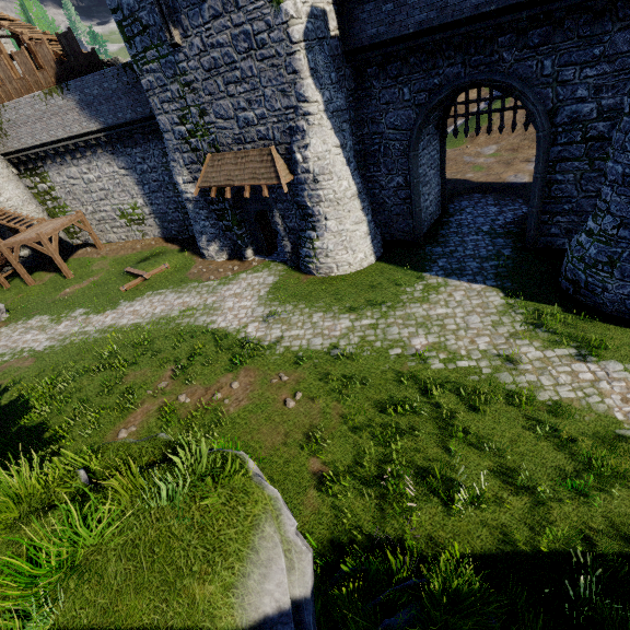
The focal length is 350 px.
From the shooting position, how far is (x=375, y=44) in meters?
13.1

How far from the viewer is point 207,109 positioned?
626 inches

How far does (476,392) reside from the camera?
949 centimetres

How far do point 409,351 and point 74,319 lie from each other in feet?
58.0

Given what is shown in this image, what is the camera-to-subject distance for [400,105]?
1433cm

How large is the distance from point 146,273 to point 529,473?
67.1ft

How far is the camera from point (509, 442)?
8155 mm

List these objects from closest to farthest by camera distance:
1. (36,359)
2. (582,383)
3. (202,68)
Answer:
(582,383) → (202,68) → (36,359)

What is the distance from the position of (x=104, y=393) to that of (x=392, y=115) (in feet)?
52.5

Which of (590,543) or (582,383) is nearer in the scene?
(590,543)

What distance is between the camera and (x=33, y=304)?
72.2 ft

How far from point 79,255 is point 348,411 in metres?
25.9

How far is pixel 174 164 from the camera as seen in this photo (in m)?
19.3

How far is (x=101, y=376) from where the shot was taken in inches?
561

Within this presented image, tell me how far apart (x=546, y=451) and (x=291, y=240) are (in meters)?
13.8

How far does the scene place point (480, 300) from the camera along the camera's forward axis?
12.6 m

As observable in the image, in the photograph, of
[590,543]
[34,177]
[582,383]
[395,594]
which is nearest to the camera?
[395,594]

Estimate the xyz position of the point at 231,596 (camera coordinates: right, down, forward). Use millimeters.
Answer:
(-948, 3215, 4090)

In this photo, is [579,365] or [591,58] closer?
[579,365]

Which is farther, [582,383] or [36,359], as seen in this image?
[36,359]

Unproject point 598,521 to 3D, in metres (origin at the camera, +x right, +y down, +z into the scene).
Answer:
(5.40, 3.92, 6.53)

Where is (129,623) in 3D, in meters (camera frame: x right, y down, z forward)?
(-2.09, 3.49, 4.10)

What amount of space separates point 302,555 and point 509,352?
837 centimetres
